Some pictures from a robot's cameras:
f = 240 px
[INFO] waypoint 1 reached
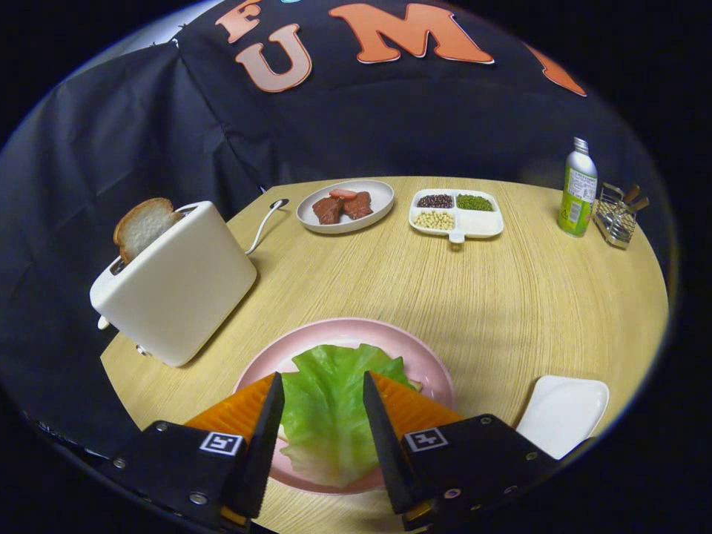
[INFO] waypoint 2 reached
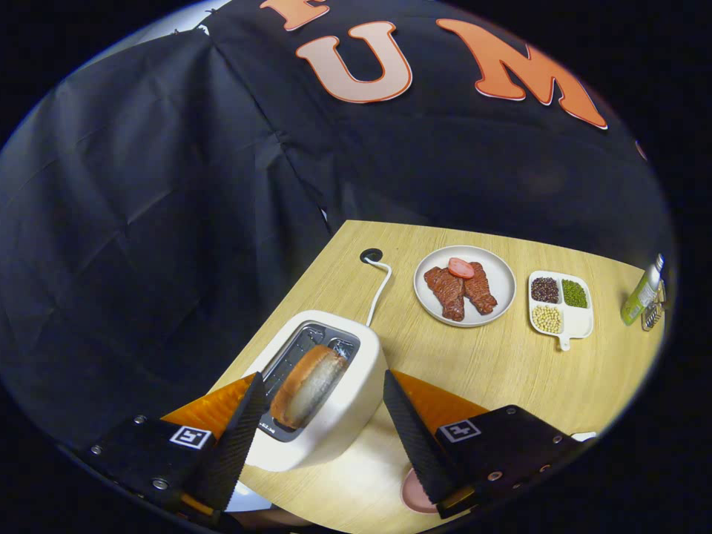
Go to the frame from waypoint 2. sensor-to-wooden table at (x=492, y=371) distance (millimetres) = 309
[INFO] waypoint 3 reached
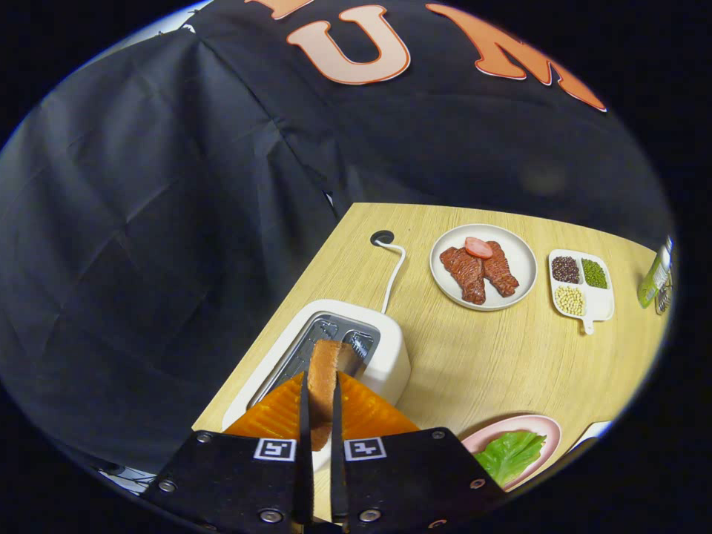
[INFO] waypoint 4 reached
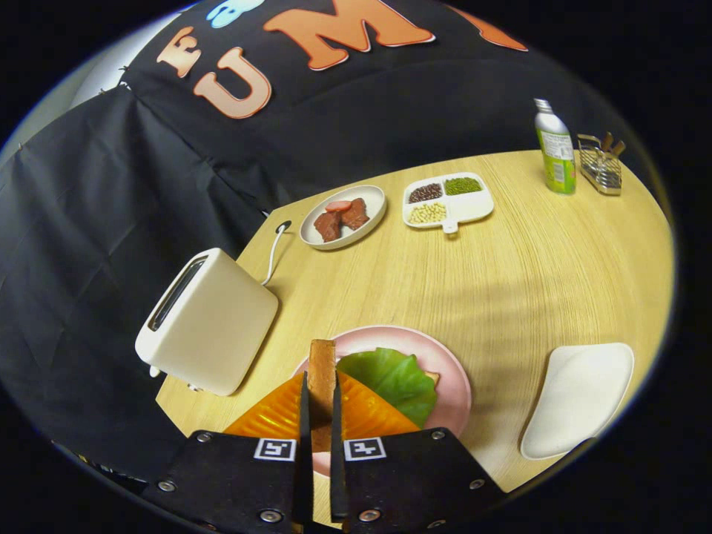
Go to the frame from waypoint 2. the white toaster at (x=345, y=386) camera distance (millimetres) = 202
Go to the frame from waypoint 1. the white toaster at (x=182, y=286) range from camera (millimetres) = 237
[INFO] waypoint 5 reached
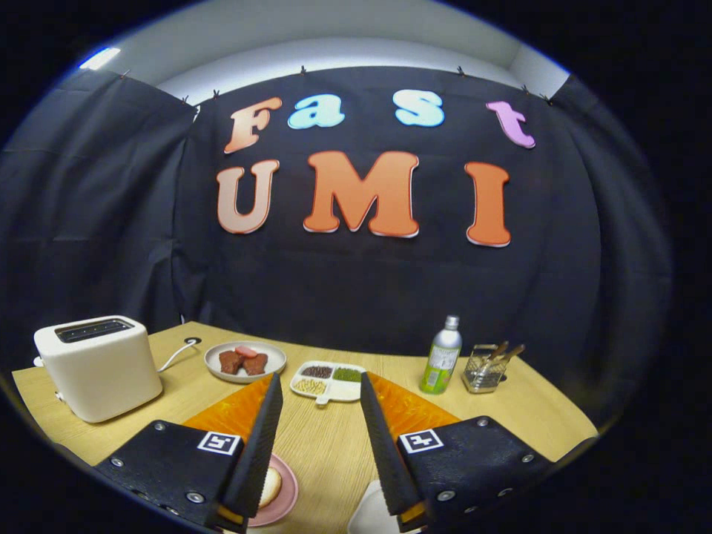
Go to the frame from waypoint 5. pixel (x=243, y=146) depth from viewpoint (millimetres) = 865
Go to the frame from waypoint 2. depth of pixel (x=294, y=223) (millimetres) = 927
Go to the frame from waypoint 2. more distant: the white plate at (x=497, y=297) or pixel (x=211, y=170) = pixel (x=211, y=170)
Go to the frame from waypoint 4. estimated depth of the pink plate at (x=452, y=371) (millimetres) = 190
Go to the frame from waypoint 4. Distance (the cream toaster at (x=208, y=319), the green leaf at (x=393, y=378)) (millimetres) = 244
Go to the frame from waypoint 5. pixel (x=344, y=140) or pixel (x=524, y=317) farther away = pixel (x=344, y=140)
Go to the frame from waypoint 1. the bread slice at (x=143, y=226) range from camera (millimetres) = 197
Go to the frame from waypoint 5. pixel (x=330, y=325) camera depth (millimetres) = 772
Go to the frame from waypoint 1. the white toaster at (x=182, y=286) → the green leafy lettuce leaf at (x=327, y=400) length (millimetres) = 221
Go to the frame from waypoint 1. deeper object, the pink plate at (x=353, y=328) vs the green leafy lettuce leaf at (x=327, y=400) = pink plate
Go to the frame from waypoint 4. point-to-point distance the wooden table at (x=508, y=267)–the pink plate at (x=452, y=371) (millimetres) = 163
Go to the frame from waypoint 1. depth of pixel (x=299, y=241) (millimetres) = 438
